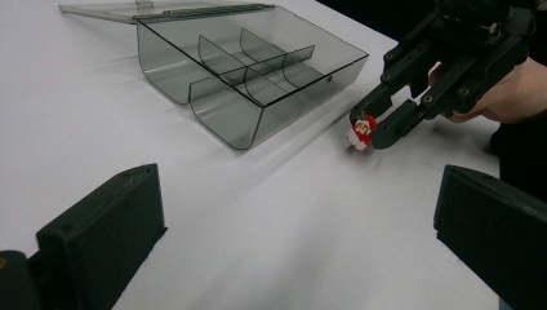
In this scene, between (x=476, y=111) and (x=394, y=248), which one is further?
(x=476, y=111)

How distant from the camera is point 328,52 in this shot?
1.019 feet

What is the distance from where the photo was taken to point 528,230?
0.061 meters

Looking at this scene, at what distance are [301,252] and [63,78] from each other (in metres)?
0.208

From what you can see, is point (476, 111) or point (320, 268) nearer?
point (320, 268)

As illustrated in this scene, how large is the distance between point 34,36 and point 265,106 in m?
0.212

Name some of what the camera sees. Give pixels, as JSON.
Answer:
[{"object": "small Santa ring", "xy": [360, 133]}]

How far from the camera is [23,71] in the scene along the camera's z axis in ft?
0.644

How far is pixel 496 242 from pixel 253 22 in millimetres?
299

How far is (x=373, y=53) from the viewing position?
0.433m

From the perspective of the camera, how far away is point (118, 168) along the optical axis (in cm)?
16.3

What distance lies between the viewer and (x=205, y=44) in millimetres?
254

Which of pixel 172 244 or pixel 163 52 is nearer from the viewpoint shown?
pixel 172 244

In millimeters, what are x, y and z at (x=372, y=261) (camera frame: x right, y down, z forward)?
(59, 64, 167)

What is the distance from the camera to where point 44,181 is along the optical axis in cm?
14.5

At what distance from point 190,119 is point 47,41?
14.1 centimetres

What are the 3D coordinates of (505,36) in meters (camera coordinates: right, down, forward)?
(0.160, -0.082, 0.192)

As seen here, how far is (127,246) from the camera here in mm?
68
